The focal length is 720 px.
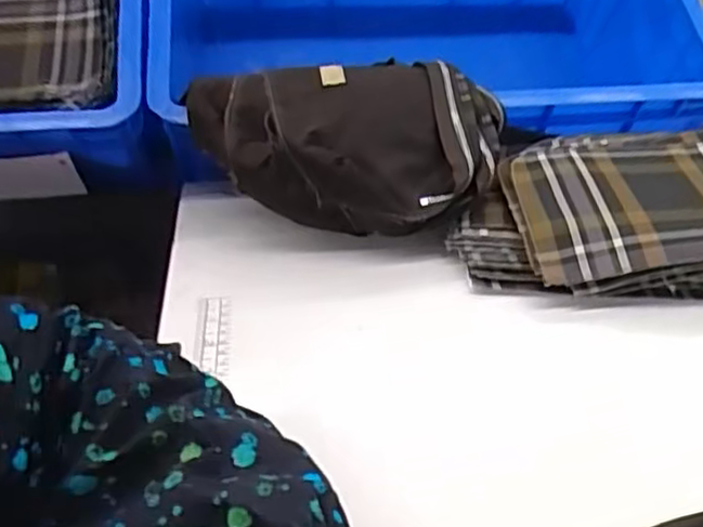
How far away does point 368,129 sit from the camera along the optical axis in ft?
1.82

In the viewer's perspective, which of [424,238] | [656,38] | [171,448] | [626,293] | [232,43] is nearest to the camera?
[171,448]

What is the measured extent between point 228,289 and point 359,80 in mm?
202

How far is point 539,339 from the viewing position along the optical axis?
1.656 feet

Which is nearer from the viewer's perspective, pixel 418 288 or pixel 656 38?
pixel 418 288

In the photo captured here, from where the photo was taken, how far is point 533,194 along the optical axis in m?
0.55

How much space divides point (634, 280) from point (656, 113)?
0.24 metres

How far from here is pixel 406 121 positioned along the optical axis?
573 millimetres

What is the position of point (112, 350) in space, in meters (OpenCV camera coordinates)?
(-0.110, 0.040, 0.349)

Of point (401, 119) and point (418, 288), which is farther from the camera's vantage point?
point (401, 119)

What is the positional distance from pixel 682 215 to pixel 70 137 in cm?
47.0

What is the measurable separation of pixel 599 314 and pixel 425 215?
14.7 cm

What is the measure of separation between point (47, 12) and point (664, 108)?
577mm

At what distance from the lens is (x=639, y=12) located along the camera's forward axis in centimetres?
80.9

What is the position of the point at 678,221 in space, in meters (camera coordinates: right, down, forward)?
(0.239, -0.031, 0.509)

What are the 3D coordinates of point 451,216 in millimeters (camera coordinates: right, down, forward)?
(77, -36, 553)

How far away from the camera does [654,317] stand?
497 mm

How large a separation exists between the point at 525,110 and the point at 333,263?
0.23m

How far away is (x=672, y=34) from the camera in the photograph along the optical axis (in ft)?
2.35

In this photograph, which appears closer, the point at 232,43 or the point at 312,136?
the point at 312,136

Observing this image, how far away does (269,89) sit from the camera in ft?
1.83

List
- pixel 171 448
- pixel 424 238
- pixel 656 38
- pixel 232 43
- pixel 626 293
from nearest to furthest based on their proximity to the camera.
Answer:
pixel 171 448 < pixel 626 293 < pixel 424 238 < pixel 656 38 < pixel 232 43

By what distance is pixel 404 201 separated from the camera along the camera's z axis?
537 mm
